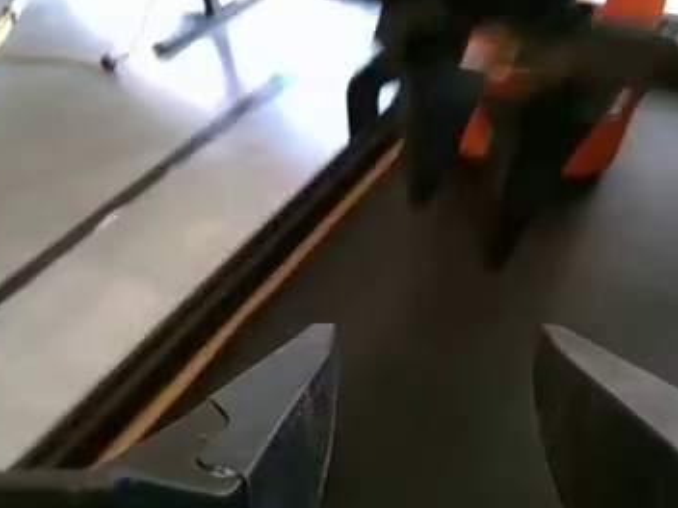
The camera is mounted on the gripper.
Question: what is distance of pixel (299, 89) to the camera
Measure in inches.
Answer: 96.0 in

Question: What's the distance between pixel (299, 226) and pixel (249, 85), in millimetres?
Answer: 2227 mm

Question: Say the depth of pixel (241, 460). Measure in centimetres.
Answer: 6.3 cm

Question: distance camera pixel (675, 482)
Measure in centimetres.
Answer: 6.3 cm

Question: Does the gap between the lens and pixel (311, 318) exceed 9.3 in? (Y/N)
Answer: Y

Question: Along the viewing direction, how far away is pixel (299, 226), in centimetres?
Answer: 40.7 cm

